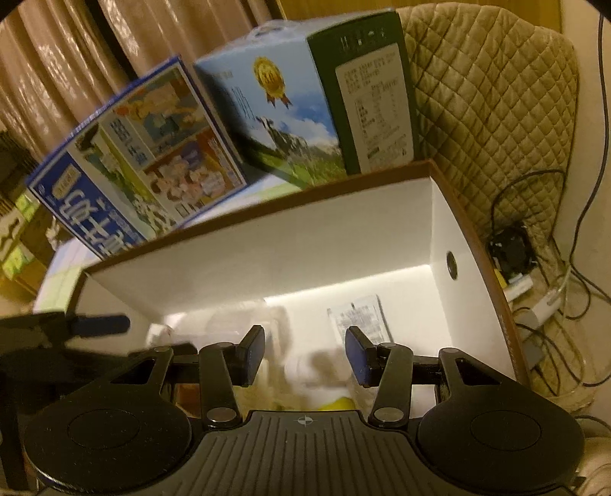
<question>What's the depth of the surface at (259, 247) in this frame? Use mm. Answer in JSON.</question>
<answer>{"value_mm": 222}</answer>
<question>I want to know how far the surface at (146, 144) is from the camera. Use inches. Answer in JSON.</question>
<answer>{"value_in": 12.1}</answer>
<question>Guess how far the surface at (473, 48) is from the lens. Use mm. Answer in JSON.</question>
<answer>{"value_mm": 262}</answer>
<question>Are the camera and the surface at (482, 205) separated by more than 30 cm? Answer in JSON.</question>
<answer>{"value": true}</answer>
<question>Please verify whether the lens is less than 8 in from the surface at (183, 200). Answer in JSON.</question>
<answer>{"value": false}</answer>
